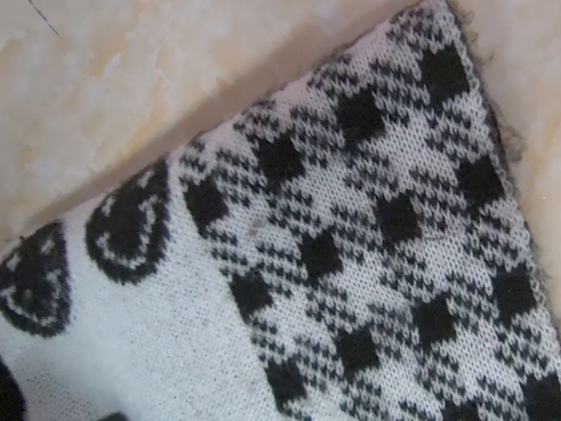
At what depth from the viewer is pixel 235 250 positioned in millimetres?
210

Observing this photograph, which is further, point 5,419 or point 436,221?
point 5,419

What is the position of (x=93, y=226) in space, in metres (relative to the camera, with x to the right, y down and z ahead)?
(-0.092, 0.009, 0.252)

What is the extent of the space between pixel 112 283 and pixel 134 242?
0.028 m

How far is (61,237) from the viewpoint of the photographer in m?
0.266

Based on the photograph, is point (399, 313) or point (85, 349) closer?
point (399, 313)

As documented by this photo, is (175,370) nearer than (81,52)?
Yes

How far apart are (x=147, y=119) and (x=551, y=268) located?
24.9cm

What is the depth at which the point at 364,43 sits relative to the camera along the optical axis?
0.182 m

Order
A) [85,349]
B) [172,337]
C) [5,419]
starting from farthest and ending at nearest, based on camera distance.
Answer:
1. [5,419]
2. [85,349]
3. [172,337]

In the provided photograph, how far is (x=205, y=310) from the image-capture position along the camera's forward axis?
0.223 metres

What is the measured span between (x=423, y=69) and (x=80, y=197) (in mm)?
241

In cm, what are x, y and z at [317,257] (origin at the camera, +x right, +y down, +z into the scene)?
(1.8, 2.1, 19.5)

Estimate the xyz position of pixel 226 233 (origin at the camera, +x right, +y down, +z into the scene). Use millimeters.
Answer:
(-23, 11, 211)

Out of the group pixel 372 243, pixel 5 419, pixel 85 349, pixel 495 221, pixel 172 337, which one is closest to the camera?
pixel 495 221

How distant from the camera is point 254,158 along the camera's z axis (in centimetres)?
20.1

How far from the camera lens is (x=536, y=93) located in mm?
174

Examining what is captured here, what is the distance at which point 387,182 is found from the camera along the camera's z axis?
0.180m

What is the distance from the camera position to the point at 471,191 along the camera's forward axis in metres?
0.165

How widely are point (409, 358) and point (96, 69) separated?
0.255 m

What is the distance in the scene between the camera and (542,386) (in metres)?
0.154

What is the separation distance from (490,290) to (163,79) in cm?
22.2

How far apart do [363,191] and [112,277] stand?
142mm
